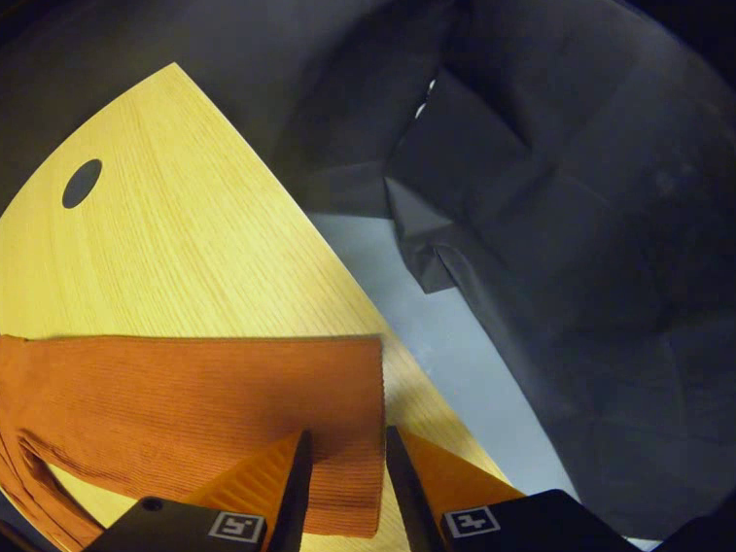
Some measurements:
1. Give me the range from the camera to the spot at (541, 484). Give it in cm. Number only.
65.6
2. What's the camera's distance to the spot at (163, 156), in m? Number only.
0.172
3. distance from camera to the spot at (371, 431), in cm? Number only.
12.3
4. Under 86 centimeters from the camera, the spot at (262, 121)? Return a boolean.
true
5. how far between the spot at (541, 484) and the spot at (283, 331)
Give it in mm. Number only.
1055
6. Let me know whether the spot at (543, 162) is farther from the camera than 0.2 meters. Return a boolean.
true
